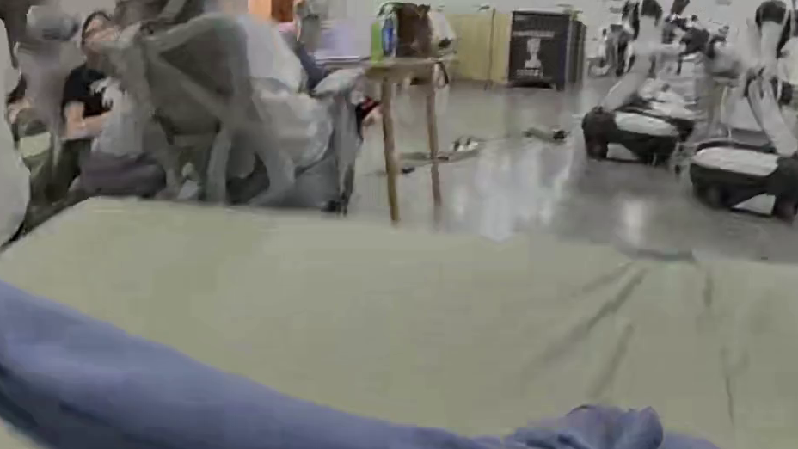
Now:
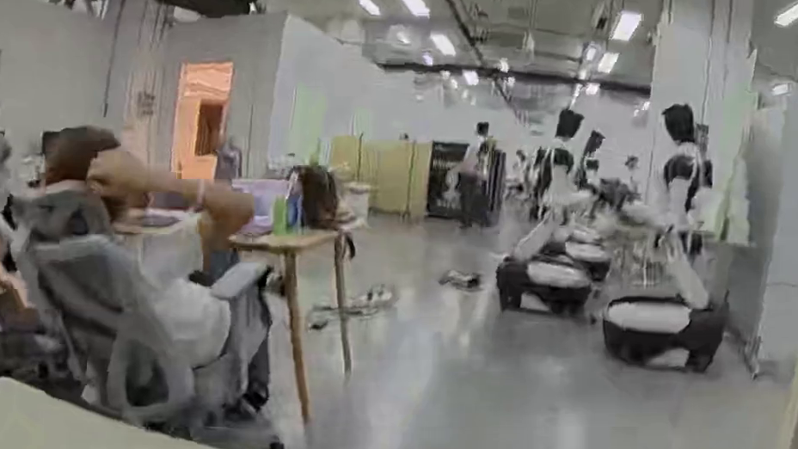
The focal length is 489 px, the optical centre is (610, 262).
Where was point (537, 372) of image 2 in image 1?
[626, 212]
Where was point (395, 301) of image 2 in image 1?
[481, 150]
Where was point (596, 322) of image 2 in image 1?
[682, 170]
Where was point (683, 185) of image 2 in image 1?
[774, 29]
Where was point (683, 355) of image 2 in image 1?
[769, 201]
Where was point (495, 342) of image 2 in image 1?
[583, 184]
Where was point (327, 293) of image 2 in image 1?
[414, 141]
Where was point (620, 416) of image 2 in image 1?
[707, 251]
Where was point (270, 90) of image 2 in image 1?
out of view
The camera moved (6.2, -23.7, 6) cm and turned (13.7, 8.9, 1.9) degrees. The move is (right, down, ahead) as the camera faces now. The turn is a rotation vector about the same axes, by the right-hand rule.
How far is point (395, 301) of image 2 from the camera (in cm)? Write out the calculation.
In image 1: (481, 150)
Lens distortion: too large to triangulate
Depth by eye ≈ 342.2 cm
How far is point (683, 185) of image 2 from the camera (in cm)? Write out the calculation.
In image 1: (774, 29)
Lens distortion: too large to triangulate
Depth by eye ≈ 265.6 cm
